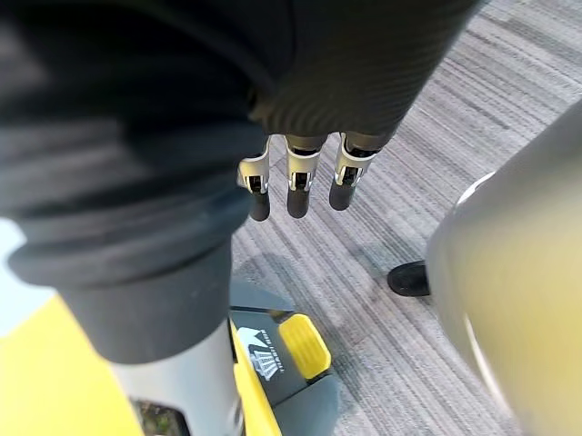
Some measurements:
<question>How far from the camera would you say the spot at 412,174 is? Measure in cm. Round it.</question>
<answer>58</answer>
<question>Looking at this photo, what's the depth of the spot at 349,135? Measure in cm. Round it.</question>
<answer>11</answer>
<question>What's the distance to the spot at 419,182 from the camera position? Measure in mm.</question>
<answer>569</answer>
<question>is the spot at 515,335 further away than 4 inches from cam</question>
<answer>Yep</answer>
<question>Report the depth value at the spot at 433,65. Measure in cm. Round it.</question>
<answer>7</answer>
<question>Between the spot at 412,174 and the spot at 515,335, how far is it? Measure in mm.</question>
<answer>499</answer>
